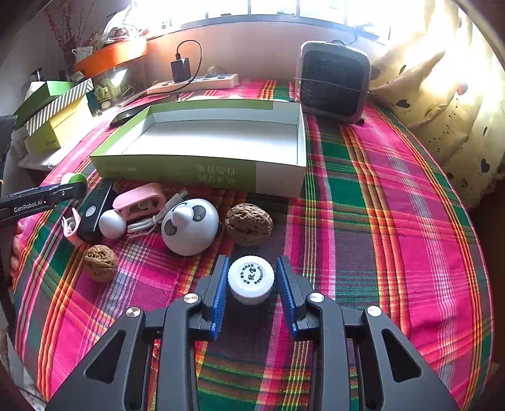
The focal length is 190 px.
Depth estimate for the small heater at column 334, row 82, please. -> 224 mm
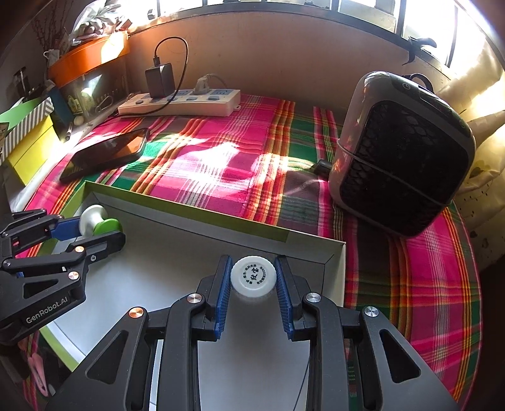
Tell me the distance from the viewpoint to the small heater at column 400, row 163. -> 107 mm
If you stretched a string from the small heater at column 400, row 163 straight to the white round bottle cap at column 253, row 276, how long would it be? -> 129 mm
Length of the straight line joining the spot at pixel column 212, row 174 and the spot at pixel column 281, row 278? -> 138 mm
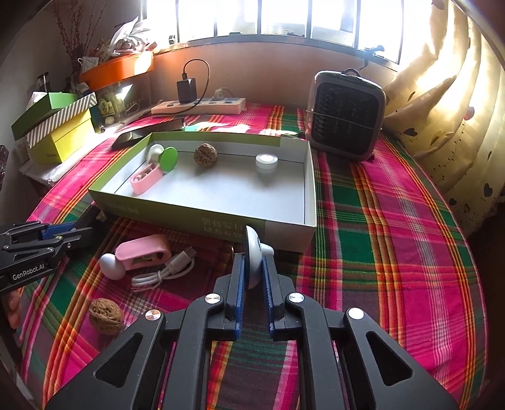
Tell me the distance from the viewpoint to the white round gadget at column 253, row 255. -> 112 mm
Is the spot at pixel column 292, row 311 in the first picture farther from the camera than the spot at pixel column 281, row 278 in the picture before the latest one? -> nope
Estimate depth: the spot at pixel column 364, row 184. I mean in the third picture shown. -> 234 mm
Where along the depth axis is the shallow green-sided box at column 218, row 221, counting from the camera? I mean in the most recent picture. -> 151 mm
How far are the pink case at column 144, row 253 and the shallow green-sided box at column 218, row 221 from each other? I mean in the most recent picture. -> 65 mm
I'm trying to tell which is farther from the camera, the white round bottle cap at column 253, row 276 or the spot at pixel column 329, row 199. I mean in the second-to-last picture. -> the spot at pixel column 329, row 199
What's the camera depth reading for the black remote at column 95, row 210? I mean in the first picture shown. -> 134 mm
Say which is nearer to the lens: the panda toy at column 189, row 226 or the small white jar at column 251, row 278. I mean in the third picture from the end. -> the small white jar
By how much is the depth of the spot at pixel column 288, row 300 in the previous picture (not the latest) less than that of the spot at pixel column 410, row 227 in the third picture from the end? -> 65 mm
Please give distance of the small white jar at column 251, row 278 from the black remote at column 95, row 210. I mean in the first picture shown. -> 149 mm
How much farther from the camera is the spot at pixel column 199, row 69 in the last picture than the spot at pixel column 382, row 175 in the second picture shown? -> 364 mm
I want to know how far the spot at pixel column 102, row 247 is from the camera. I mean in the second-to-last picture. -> 111 mm
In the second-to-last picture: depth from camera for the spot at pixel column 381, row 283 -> 131 mm
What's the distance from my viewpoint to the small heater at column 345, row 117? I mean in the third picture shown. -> 232 mm
